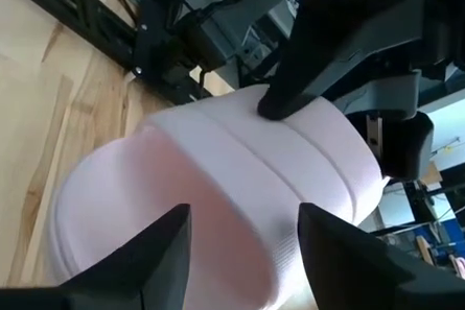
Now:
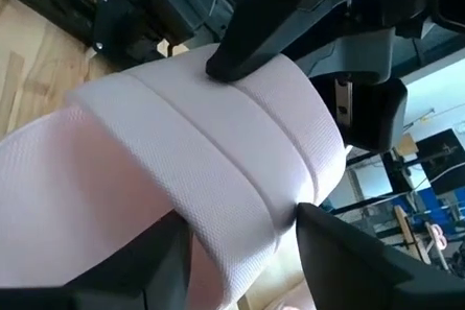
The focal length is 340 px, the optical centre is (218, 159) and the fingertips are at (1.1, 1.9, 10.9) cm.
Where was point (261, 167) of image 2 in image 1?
[311, 190]
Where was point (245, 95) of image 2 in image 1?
[292, 130]
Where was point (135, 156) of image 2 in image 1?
[206, 172]
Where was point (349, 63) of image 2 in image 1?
[379, 102]
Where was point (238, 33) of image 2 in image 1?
[284, 79]
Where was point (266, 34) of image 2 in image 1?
[308, 80]
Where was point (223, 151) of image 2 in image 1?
[280, 175]
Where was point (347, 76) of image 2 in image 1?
[377, 113]
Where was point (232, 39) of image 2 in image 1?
[279, 83]
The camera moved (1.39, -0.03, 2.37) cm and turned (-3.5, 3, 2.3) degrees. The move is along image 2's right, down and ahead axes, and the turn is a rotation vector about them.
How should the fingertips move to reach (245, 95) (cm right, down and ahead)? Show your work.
In image 1: (292, 130)
Lens distortion: small
With the camera's turn undone = (292, 130) rotated by (3.5, -3, -2.3) degrees = (272, 107)
Parallax in x = 272 - 245 = 27 px
Pixels from centre = 272 - 218 = 54 px
Depth = (focal length × move right - pixels from centre × move ahead) / parallax = (340 × 1.39 - 54 × 2.37) / 27 = (472.6 - 127.98) / 27 = 344.62 / 27 = 12.8 cm
Right of the camera = (x - centre x) × depth / focal length = (245 - 218) × 12.8 / 340 = 1.0 cm
Down from the camera = (y - centre y) × depth / focal length = (95 - 159) × 12.8 / 340 = -2.4 cm
From the fingertips = (right, down, depth) - fingertips = (1.0, -2.4, 12.8) - (1.1, 1.9, 10.9) = (-0.1, -4.3, 1.9) cm
If I closed now, would that point be between the fingertips? no
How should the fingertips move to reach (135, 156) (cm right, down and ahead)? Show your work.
In image 1: (206, 172)
Lens distortion: small
With the camera's turn undone = (206, 172) rotated by (3.5, -3, -2.3) degrees = (188, 152)
Parallax in x = 188 - 135 = 53 px
Pixels from centre = 188 - 218 = -30 px
Depth = (focal length × move right - pixels from centre × move ahead) / parallax = (340 × 1.39 - (-30) × 2.37) / 53 = (472.6 - (-71.1)) / 53 = 543.7 / 53 = 10.3 cm
Right of the camera = (x - centre x) × depth / focal length = (135 - 218) × 10.3 / 340 = -2.5 cm
Down from the camera = (y - centre y) × depth / focal length = (156 - 159) × 10.3 / 340 = -0.1 cm
From the fingertips = (right, down, depth) - fingertips = (-2.5, -0.1, 10.3) - (1.1, 1.9, 10.9) = (-3.6, -2.0, -0.6) cm
If I closed now, would that point be between the fingertips? no
